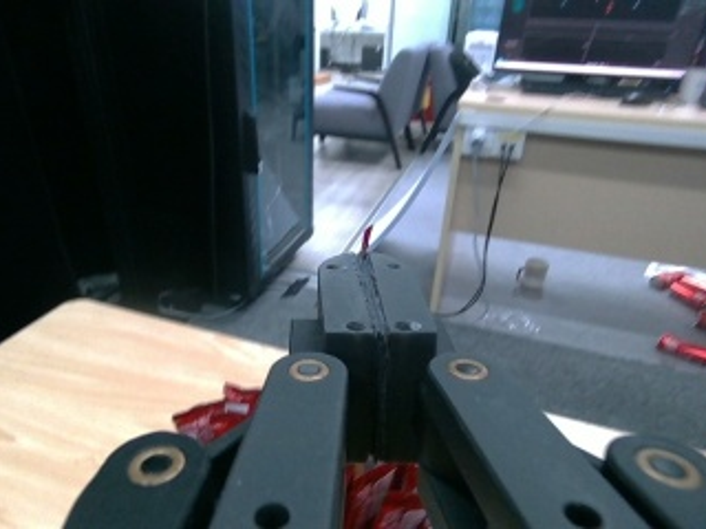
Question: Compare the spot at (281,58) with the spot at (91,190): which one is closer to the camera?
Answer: the spot at (91,190)

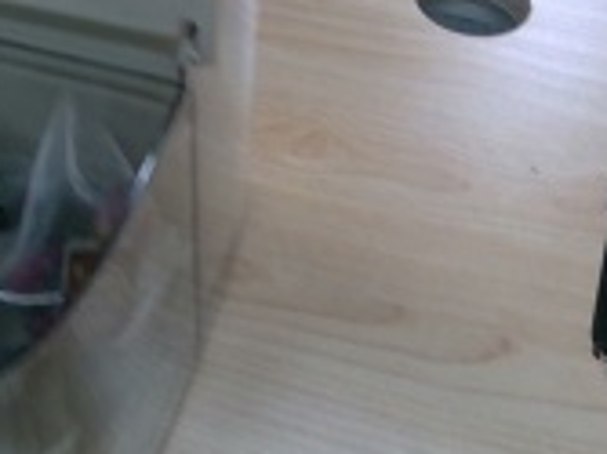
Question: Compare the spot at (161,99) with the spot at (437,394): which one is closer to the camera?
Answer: the spot at (161,99)

